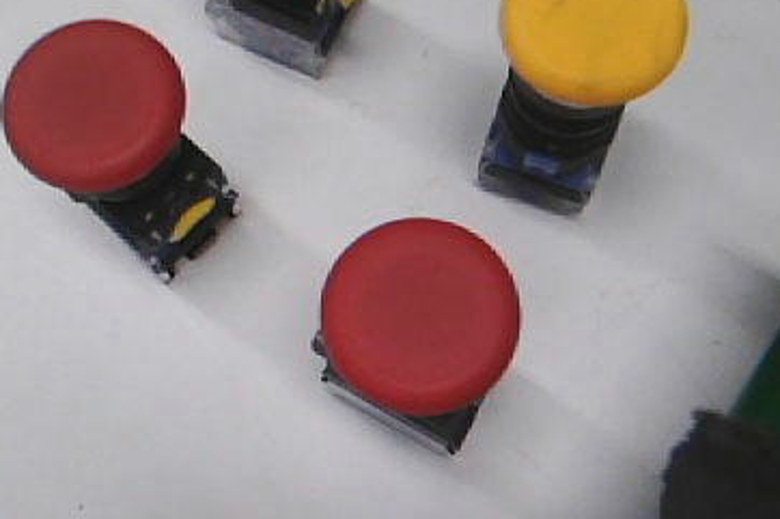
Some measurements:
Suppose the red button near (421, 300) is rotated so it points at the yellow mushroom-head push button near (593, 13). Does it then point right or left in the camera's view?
right
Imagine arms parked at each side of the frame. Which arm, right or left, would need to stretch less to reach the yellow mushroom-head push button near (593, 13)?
right
